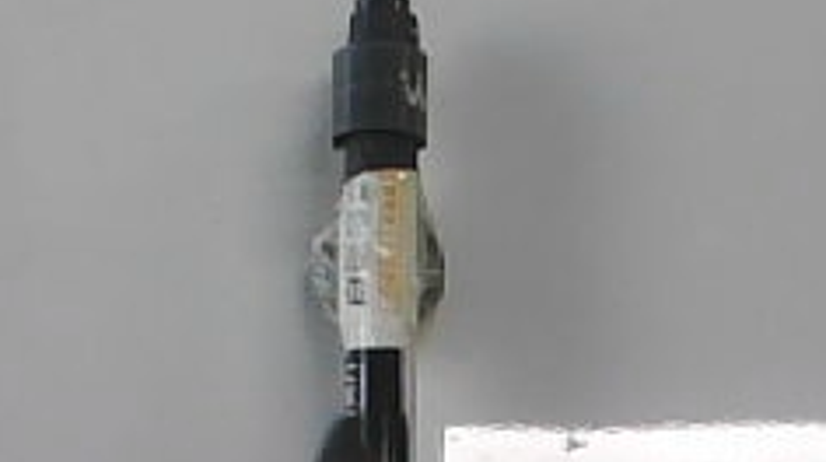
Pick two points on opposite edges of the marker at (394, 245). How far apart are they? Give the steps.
Real size: about 2.2 cm
Opposite edges: (334, 245), (435, 245)
Apparent size = 435 - 334 = 101 px
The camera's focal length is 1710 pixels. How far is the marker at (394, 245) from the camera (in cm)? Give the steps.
Distance from the camera = focal length * real size / apparent size = 1710 * 2.2 / 101 = 37.2 cm
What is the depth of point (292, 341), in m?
0.382
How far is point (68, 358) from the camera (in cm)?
38.2
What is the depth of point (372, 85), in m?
0.366
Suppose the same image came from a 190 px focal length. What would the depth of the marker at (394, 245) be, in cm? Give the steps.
Distance from the camera = focal length * real size / apparent size = 190 * 2.2 / 101 = 4.1 cm
